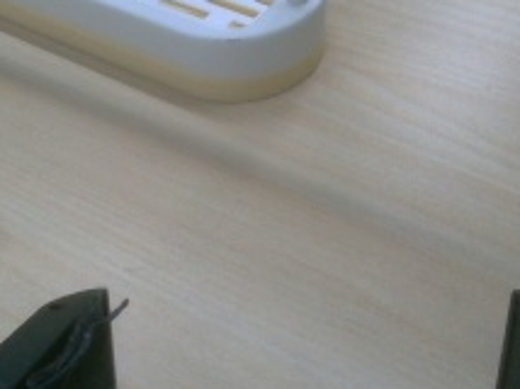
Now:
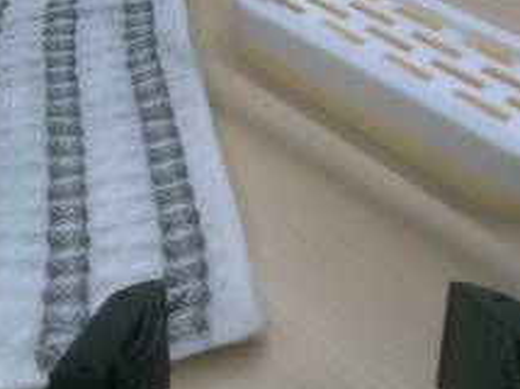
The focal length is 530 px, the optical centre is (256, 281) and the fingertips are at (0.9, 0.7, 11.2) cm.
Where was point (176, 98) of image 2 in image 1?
out of view
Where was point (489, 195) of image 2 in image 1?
[194, 83]
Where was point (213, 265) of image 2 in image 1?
out of view
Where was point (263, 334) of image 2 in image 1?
out of view
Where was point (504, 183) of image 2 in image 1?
[198, 67]
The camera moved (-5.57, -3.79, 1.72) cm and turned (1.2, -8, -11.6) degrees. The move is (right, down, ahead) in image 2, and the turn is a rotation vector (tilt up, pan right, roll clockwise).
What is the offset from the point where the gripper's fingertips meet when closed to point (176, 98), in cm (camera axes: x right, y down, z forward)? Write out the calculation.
In image 1: out of view, so can't triangulate
Estimated depth ≈ 19.5 cm
Right of the camera = (x - centre x) × depth / focal length = (176 - 256) × 19.5 / 530 = -2.9 cm
Down from the camera = (y - centre y) × depth / focal length = (98 - 281) × 19.5 / 530 = -6.7 cm
From the fingertips = (right, down, depth) - fingertips = (-2.9, -6.7, 19.5) - (0.9, 0.7, 11.2) = (-3.8, -7.4, 8.3) cm
Between the fingers? no
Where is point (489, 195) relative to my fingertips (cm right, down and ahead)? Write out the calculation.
In image 1: (194, 83)
Lens distortion: small
With the camera's turn undone = (194, 83) rotated by (-1.2, 8, 11.6) degrees = (308, 95)
Parallax in x = 308 - 489 = -181 px
Pixels from centre = 308 - 256 = 52 px
Depth = (focal length × move right - pixels from centre × move ahead) / parallax = (530 × (-5.57) - 52 × 1.72) / (-181) = (-2952.1 - 89.44) / (-181) = -3041.54 / (-181) = 16.8 cm
Right of the camera = (x - centre x) × depth / focal length = (489 - 256) × 16.8 / 530 = 7.4 cm
Down from the camera = (y - centre y) × depth / focal length = (195 - 281) × 16.8 / 530 = -2.7 cm
From the fingertips = (right, down, depth) - fingertips = (7.4, -2.7, 16.8) - (0.9, 0.7, 11.2) = (6.5, -3.4, 5.6) cm
Between the fingers? no
